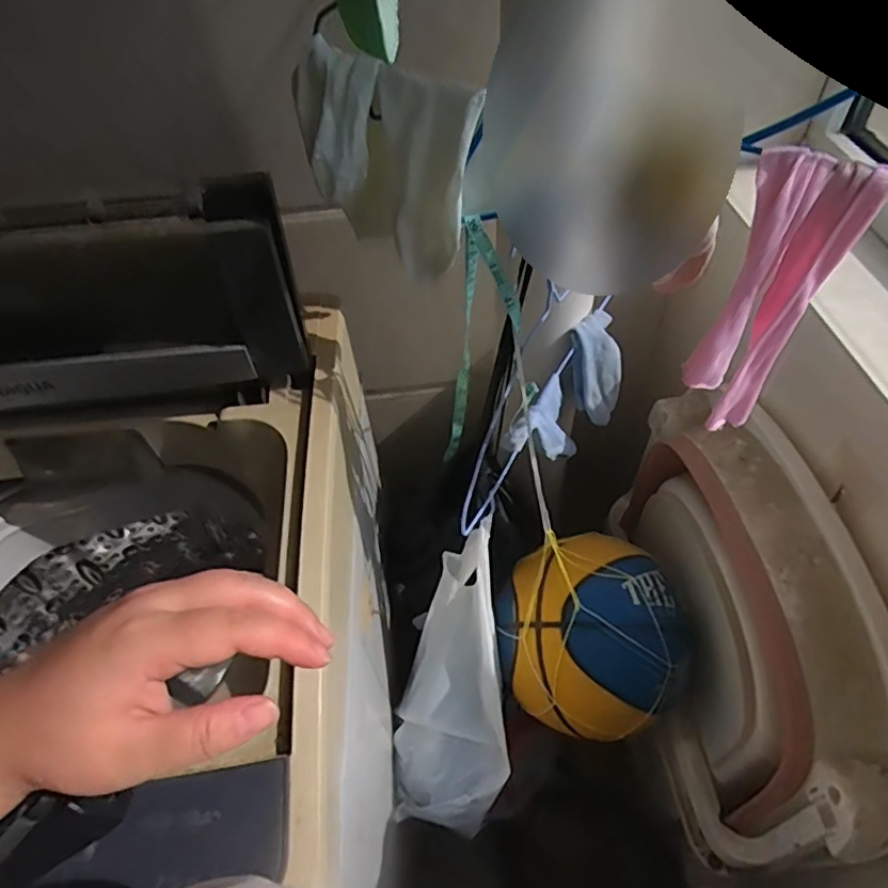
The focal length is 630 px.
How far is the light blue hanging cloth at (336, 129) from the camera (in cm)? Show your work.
Edge pixels: (353, 51), (333, 204)
Actual size ≈ 11.7 cm
Size in pixels = √((353 − 333)² + (204 − 51)²) = 154 px
Distance from the camera = focal length × actual size / size in pixels = 630 × 11.7 / 154 = 47.9 cm
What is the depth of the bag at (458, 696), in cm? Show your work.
Edge pixels: (446, 551), (458, 834)
Actual size ≈ 32.3 cm
Size in pixels = √((458 − 446)² + (834 − 551)²) = 283 px
Distance from the camera = focal length × actual size / size in pixels = 630 × 32.3 / 283 = 71.9 cm
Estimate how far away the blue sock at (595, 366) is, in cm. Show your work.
Edge pixels: (595, 308), (598, 426)
Actual size ≈ 13.1 cm
Size in pixels = √((598 − 595)² + (426 − 308)²) = 118 px
Distance from the camera = focal length × actual size / size in pixels = 630 × 13.1 / 118 = 69.9 cm
